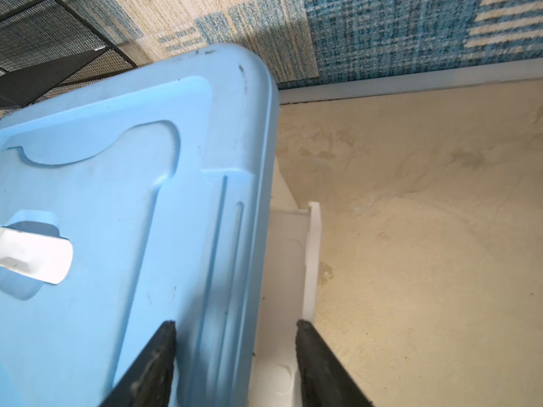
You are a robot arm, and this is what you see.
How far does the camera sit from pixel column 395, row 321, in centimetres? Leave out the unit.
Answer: 22.1
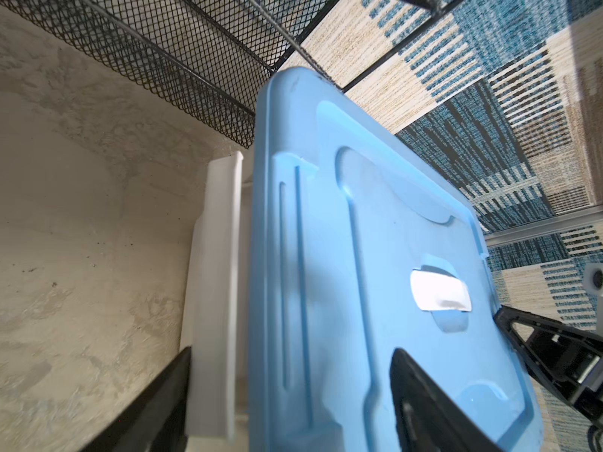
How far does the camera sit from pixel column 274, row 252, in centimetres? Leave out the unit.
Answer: 9.5
